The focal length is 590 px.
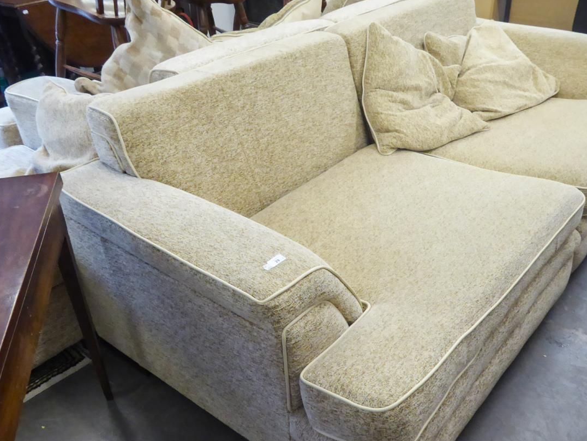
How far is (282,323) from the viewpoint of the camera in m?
1.06

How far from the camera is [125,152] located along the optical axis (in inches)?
55.2

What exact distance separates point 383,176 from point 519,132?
650mm

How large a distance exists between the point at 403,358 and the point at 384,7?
1537 mm

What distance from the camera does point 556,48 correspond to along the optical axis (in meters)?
2.47

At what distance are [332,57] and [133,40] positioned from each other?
0.59 meters

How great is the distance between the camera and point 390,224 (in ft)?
5.06

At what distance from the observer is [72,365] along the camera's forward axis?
1.72 metres

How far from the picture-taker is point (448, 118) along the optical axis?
2.07m

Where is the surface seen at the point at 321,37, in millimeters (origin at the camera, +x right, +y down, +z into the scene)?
(87, -562, 1853)

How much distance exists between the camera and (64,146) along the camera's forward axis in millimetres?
1609

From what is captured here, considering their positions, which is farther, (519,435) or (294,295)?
(519,435)

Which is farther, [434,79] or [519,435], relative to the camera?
[434,79]

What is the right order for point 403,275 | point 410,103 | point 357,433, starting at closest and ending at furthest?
point 357,433
point 403,275
point 410,103

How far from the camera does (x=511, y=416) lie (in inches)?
58.2

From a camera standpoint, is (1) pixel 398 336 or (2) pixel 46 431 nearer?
(1) pixel 398 336

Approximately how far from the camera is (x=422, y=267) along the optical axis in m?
1.36

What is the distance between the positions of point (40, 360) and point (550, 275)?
1.44 m

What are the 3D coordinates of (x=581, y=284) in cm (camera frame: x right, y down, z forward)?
(98, 22, 194)

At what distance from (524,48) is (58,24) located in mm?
2167

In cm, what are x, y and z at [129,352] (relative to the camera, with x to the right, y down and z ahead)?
(-45, 36, 162)

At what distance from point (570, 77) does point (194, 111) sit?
1712 millimetres

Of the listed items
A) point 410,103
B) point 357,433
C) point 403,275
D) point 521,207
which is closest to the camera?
point 357,433
